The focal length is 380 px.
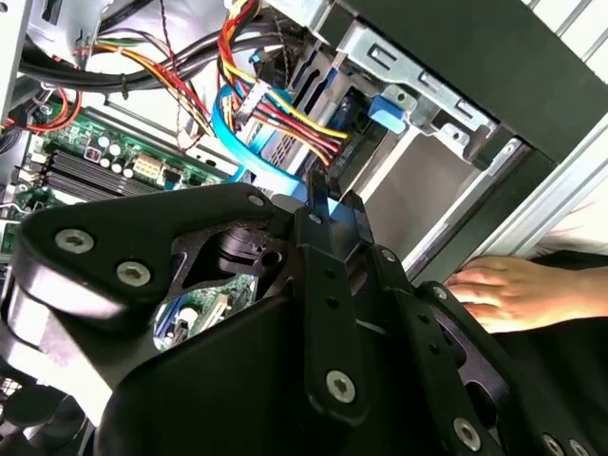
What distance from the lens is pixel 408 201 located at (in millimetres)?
257

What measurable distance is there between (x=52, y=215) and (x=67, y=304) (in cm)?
1.8

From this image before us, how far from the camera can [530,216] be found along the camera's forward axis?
1.396 ft

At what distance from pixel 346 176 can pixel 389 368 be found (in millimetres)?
119

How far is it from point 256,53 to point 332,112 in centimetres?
13.2

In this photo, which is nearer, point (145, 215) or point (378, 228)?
point (145, 215)

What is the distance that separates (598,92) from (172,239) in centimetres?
18.5

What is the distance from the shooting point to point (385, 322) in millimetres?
98

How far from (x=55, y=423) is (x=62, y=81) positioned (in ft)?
0.928

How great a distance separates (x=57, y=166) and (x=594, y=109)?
0.345 meters

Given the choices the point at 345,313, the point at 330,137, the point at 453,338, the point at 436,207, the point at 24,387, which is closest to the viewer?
the point at 345,313

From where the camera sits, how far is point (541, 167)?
0.580 ft

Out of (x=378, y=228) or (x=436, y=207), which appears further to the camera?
(x=378, y=228)

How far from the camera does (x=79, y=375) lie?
0.066 metres

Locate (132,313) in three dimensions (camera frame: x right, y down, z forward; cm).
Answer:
(-3.0, 1.5, 6.6)

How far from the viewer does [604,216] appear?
0.448m

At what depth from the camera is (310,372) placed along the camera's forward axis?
0.211 ft

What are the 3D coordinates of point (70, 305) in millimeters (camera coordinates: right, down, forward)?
(-41, 14, 65)

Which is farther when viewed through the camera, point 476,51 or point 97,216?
point 476,51

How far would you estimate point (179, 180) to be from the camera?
31.5 cm

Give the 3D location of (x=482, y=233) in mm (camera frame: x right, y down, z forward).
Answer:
(93, 4, 194)

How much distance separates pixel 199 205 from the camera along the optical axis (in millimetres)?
95

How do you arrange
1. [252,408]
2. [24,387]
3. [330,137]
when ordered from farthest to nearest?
[24,387] > [330,137] > [252,408]
